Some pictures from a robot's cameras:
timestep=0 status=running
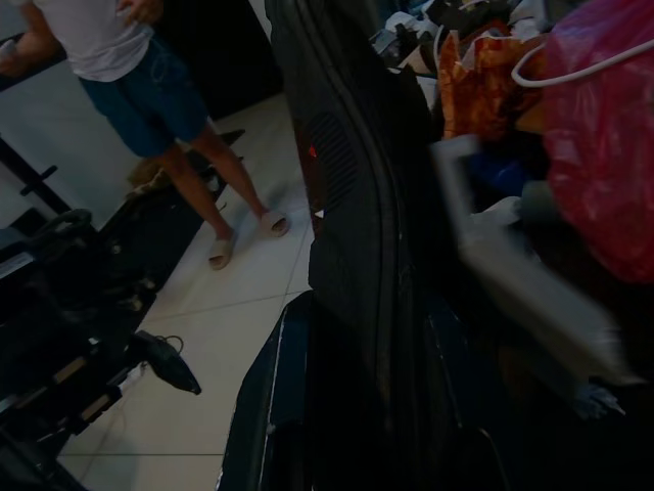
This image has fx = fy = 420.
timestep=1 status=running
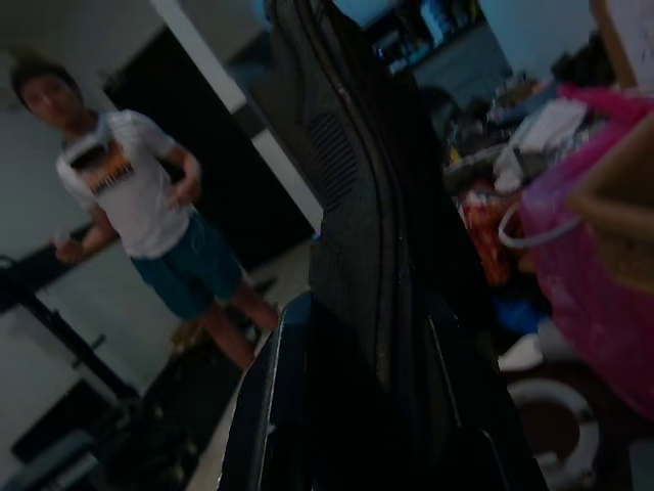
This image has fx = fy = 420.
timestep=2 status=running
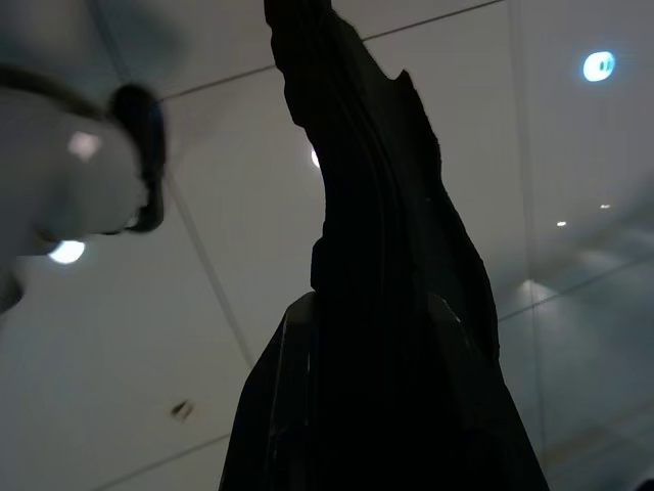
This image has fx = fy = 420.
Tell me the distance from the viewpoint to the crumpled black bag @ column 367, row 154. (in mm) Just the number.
101

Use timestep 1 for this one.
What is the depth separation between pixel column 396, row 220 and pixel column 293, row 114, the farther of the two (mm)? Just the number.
26

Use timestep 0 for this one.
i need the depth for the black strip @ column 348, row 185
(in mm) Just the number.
103

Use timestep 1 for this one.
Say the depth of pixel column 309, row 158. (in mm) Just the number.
119

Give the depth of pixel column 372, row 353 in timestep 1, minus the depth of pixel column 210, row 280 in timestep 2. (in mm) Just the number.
-568

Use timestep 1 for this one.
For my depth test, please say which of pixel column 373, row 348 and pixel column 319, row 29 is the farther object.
pixel column 319, row 29

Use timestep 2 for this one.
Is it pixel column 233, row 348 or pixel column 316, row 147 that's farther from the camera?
pixel column 233, row 348

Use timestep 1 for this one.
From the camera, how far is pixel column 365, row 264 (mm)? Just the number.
95

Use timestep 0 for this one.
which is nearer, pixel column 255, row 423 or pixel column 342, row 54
pixel column 255, row 423

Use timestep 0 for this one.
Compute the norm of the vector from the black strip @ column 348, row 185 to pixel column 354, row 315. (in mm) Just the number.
34

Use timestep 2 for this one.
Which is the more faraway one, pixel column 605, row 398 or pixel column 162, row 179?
pixel column 605, row 398

